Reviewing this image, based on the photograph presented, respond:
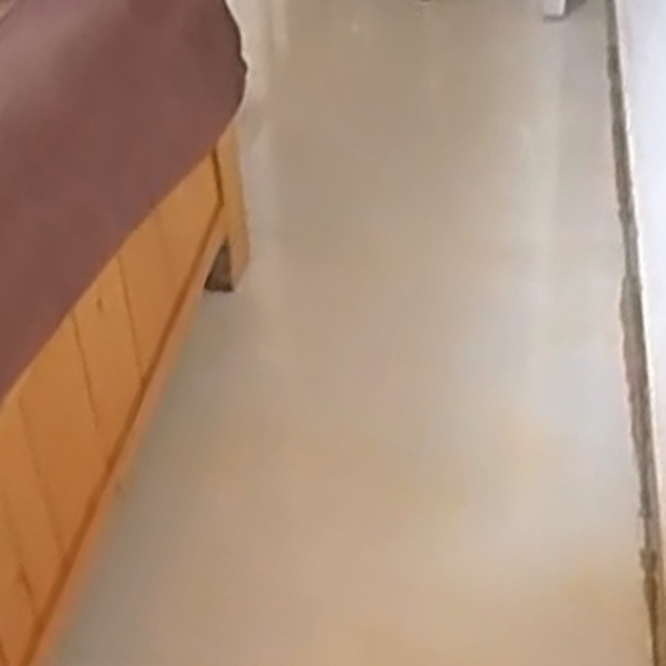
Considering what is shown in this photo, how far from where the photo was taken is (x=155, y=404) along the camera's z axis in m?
1.343

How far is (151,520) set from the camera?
1.305 metres

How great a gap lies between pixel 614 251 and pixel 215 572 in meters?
0.957

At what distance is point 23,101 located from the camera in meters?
1.132

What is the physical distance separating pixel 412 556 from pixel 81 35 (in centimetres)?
60.2

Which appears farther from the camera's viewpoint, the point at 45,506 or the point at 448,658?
the point at 448,658

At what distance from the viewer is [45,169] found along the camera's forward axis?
110.7 cm

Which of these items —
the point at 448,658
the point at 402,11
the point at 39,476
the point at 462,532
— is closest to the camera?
the point at 39,476

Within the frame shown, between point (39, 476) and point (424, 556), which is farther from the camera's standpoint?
point (424, 556)

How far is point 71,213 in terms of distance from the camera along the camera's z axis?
1.095 meters

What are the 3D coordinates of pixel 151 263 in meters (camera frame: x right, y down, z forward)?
(-0.183, -0.069, 1.314)

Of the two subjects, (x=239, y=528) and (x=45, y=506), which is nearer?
(x=45, y=506)

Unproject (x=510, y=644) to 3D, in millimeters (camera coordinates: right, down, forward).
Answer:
(168, 295, 1233)

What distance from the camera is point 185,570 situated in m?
1.283

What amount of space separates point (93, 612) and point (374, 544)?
29.2cm

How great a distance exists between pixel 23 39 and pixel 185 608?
556mm

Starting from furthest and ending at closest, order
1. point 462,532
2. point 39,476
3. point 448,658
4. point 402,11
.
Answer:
point 402,11 > point 462,532 > point 448,658 > point 39,476

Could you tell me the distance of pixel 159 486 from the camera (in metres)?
1.322

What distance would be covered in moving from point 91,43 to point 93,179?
13.5 centimetres

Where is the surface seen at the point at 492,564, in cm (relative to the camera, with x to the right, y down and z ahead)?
(16.3, 23.7, 133.5)

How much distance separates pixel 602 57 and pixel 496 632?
1.333 metres

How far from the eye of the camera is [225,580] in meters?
1.275

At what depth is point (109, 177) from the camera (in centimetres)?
112.2
